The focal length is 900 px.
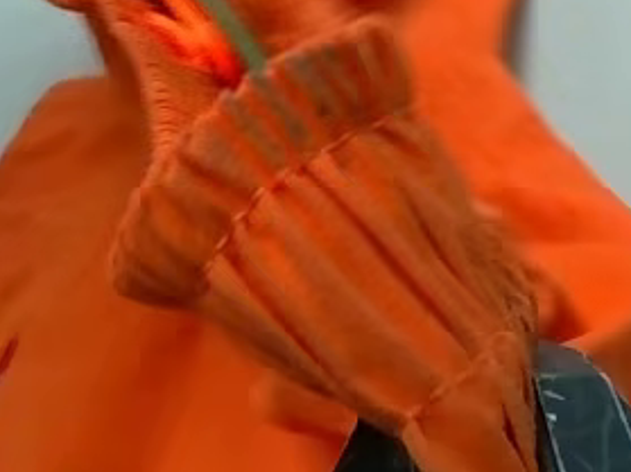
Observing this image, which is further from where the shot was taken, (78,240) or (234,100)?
(78,240)

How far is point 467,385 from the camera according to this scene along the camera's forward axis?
0.068 meters

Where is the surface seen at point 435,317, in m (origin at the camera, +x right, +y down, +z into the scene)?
(0.010, 0.007, 0.072)

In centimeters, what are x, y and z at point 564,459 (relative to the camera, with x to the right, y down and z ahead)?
(1.9, 1.7, 6.5)

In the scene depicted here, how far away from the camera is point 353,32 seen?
81 millimetres

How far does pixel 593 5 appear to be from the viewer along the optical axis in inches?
12.28

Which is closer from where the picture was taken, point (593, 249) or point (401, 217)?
point (401, 217)

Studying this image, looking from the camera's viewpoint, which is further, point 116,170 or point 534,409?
point 116,170

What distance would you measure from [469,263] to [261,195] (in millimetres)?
18

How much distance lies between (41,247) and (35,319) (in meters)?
0.028

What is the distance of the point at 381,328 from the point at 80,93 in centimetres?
27.5

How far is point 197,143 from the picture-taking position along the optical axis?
0.245 feet

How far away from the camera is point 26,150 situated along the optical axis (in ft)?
1.022

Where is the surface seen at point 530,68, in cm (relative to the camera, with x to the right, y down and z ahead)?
(7.2, -5.6, 29.9)

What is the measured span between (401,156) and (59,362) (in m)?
0.177

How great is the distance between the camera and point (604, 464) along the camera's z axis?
0.064 metres

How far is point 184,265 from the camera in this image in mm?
76

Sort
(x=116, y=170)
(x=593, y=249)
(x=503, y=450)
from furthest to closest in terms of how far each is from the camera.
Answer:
(x=116, y=170) > (x=593, y=249) > (x=503, y=450)

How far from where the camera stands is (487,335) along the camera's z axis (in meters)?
0.072

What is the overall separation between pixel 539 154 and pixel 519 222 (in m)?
0.030

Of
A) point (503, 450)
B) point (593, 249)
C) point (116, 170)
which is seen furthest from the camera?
point (116, 170)

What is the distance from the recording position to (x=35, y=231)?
10.85 inches

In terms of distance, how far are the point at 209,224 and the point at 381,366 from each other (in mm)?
19
